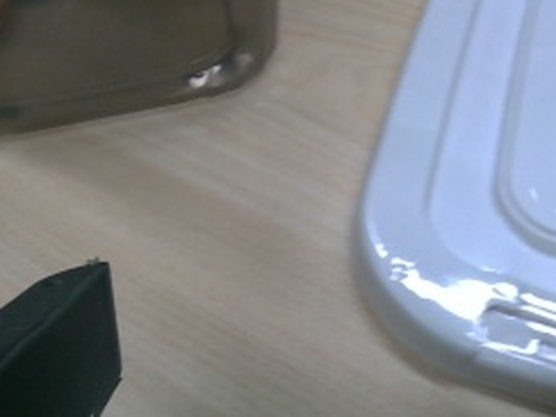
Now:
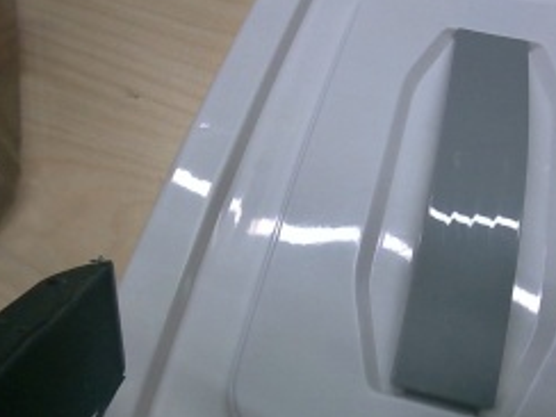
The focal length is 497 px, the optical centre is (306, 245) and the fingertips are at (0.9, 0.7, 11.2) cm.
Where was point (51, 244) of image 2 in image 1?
[303, 93]
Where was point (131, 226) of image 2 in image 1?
[371, 83]
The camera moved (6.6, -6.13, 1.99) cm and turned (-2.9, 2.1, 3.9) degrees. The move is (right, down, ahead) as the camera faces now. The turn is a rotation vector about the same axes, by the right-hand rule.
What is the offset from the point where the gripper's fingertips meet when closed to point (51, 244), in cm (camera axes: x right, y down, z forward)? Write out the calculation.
Match in image 1: (303, 93)
Lens distortion: small
Without the rotation = (303, 93) rotated by (2.9, -2.1, -3.9) degrees = (273, 66)
Disparity in x = 273 - 51 = 222 px
Pixels from centre = 273 - 306 = -33 px
Depth = (focal length * move right - pixels from centre * move ahead) / disparity = (497 * 6.6 - (-33) * 1.99) / 222 = (3280.2 - (-65.67)) / 222 = 3345.87 / 222 = 15.1 cm
Right of the camera = (x - centre x) * depth / focal length = (51 - 306) * 15.1 / 497 = -7.7 cm
Down from the camera = (y - centre y) * depth / focal length = (244 - 245) * 15.1 / 497 = 0.0 cm
Offset = (right, down, depth) - fingertips = (-7.7, 0.0, 15.1) - (0.9, 0.7, 11.2) = (-8.6, -0.7, 3.9) cm
If I closed now, would that point be between the fingertips? no
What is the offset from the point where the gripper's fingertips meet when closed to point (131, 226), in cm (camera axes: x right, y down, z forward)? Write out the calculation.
Match in image 1: (371, 83)
Lens distortion: small
Without the rotation = (371, 83) rotated by (2.9, -2.1, -3.9) degrees = (341, 52)
Disparity in x = 341 - 131 = 210 px
Pixels from centre = 341 - 306 = 35 px
Depth = (focal length * move right - pixels from centre * move ahead) / disparity = (497 * 6.6 - 35 * 1.99) / 210 = (3280.2 - 69.65) / 210 = 3210.55 / 210 = 15.3 cm
Right of the camera = (x - centre x) * depth / focal length = (131 - 306) * 15.3 / 497 = -5.4 cm
Down from the camera = (y - centre y) * depth / focal length = (226 - 245) * 15.3 / 497 = -0.6 cm
Offset = (right, down, depth) - fingertips = (-5.4, -0.6, 15.3) - (0.9, 0.7, 11.2) = (-6.3, -1.3, 4.1) cm
If I closed now, would that point be between the fingertips? no
